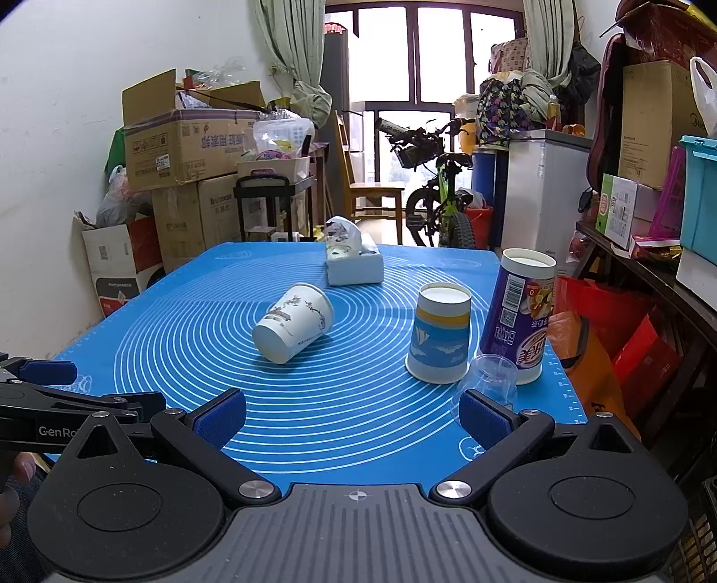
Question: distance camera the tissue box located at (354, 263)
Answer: 492 millimeters.

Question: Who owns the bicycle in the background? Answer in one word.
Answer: Unknown

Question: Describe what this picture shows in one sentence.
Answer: A gripper with blue-padded fingers faces a blue table holding several cups, a tall container and a tissue box, in a cluttered room with cardboard boxes and a bicycle behind.

